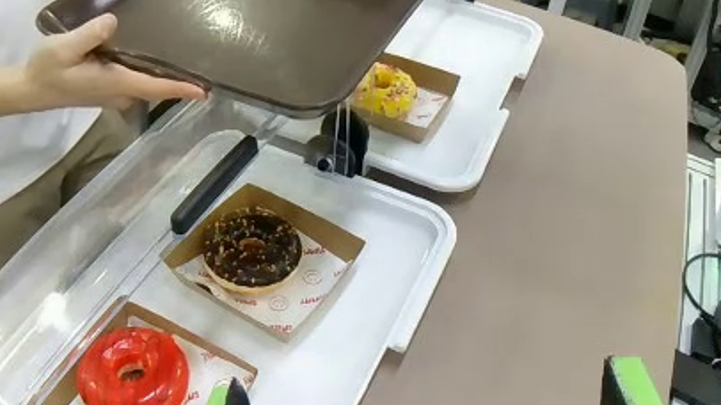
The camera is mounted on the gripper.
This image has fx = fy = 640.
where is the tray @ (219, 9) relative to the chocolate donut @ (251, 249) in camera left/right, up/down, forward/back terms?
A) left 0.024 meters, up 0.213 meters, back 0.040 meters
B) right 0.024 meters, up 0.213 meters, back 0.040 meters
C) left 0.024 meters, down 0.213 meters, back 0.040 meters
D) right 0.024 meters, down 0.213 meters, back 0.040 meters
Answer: A
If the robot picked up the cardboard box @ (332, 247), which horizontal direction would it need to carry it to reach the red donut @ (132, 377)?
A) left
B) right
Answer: A
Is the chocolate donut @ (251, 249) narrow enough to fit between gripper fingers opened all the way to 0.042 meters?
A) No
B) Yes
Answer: A
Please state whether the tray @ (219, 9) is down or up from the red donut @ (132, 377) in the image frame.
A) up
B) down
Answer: A
